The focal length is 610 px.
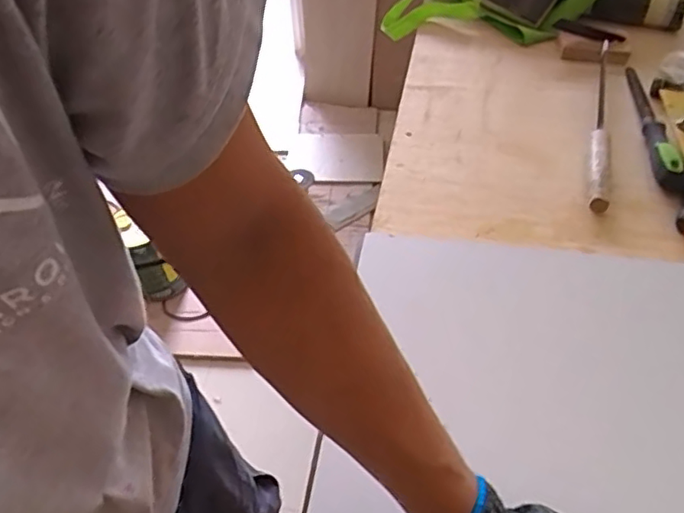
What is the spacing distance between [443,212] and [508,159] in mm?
114

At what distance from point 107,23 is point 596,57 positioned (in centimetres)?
74.7

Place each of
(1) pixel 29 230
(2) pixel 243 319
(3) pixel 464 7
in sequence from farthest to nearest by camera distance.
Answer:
1. (3) pixel 464 7
2. (2) pixel 243 319
3. (1) pixel 29 230

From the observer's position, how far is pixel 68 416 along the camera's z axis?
29.8cm

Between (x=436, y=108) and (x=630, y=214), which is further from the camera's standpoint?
(x=436, y=108)

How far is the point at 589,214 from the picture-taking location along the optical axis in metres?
0.611

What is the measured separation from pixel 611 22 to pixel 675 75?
16.6cm

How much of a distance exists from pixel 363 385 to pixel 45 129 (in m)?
0.199

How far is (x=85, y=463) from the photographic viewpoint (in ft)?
1.094

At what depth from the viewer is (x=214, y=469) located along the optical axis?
61.3 cm

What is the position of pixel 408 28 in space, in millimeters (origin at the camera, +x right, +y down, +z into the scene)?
(96, -331, 880)

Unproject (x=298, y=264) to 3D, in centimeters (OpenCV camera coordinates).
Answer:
(-2.1, 0.4, 30.6)

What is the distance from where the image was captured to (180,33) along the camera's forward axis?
21.6 cm

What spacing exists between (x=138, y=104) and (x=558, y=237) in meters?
0.478

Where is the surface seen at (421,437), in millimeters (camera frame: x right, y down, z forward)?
(44, 100, 338)

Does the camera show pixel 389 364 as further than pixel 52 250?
Yes

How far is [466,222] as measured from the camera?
2.042 feet

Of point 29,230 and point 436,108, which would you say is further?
point 436,108

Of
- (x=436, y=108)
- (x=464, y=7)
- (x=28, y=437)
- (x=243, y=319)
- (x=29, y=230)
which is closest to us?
(x=29, y=230)

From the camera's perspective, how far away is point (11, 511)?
0.281 m

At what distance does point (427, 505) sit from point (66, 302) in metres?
0.218

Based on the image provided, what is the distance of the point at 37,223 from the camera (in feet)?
0.702

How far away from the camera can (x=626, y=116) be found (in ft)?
2.350
